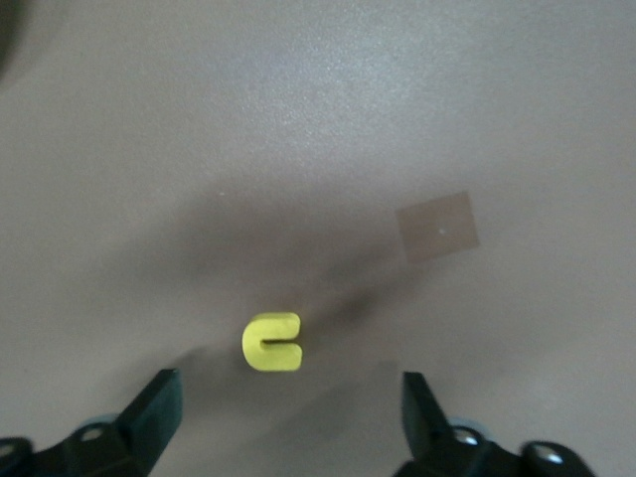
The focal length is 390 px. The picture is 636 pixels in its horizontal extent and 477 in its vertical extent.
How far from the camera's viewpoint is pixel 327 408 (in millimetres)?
174

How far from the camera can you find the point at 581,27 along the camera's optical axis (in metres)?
0.142

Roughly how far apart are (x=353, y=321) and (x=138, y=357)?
9.8cm

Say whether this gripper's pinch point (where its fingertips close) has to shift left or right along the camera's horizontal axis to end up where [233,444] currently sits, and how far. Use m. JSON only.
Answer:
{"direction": "left", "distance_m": 0.030}

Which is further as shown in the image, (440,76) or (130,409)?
(440,76)

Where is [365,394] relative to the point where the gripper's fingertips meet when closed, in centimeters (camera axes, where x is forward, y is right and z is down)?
(0.8, 3.1, 0.9)

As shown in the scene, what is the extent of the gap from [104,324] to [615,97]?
9.04 inches

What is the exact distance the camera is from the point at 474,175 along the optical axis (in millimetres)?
153

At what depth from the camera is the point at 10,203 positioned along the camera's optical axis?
16.2 cm

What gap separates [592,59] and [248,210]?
0.144 meters

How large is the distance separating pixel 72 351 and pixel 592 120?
9.46 inches

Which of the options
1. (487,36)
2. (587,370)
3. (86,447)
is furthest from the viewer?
(587,370)

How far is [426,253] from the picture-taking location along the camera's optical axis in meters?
0.159

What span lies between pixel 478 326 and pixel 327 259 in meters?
0.071

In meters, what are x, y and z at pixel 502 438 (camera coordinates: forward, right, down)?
(0.173, 0.083, 0.090)

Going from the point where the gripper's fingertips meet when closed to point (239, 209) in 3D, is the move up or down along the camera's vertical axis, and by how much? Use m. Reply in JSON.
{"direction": "up", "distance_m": 0.073}

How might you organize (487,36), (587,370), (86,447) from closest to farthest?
(86,447), (487,36), (587,370)

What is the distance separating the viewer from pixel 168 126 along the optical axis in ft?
0.506

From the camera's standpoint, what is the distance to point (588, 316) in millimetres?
161

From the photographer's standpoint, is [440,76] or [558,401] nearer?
[440,76]

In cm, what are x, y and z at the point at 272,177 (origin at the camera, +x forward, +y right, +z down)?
(15.6, -1.9, -2.5)

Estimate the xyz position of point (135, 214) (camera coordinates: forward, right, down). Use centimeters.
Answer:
(16.1, -7.8, -1.1)

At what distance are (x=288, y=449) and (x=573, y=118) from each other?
0.611ft

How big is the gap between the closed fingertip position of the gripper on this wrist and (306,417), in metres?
0.025

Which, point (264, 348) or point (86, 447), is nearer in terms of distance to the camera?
point (86, 447)

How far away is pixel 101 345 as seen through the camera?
17.2 centimetres

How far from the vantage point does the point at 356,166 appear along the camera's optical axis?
0.154m
